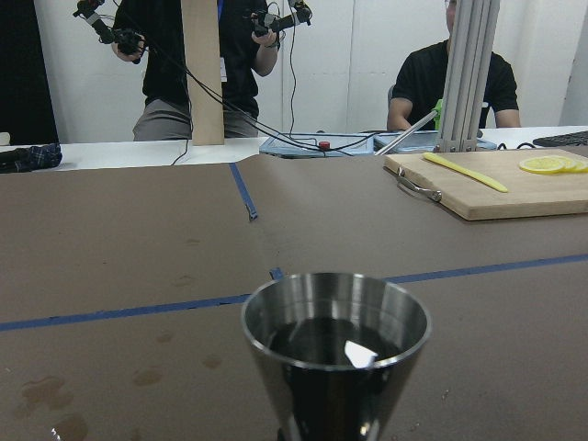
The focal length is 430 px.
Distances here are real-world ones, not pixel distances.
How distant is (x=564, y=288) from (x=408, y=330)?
0.30 m

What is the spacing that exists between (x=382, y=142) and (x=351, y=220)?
2.505 feet

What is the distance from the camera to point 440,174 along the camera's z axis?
22.89 inches

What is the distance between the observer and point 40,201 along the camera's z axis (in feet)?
1.71

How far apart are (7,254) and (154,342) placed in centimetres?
21.2

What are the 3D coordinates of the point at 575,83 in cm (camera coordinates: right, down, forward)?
(147.1, -73.1, 222.3)

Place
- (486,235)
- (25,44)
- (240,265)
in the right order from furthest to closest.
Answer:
(25,44), (486,235), (240,265)

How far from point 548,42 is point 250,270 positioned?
2587mm

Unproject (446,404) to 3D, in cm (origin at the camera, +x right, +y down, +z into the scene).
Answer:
(8.4, 10.0, 23.5)

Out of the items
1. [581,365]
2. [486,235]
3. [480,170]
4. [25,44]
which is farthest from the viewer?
[25,44]

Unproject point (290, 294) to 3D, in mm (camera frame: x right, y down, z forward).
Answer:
(-1, 21, 127)

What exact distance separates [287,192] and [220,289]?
9.60 inches

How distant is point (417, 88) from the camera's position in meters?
1.85

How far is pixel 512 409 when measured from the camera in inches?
9.15

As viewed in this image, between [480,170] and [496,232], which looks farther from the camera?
[480,170]

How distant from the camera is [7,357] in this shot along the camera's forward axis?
0.26 m

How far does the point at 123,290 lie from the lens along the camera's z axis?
33.8 cm

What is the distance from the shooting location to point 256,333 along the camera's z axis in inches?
4.65

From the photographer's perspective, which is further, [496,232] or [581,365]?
[496,232]

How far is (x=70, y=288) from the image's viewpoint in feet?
1.11

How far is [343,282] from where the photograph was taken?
0.422ft

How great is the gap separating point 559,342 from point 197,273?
27.5 centimetres

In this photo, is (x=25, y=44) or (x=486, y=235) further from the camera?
(x=25, y=44)
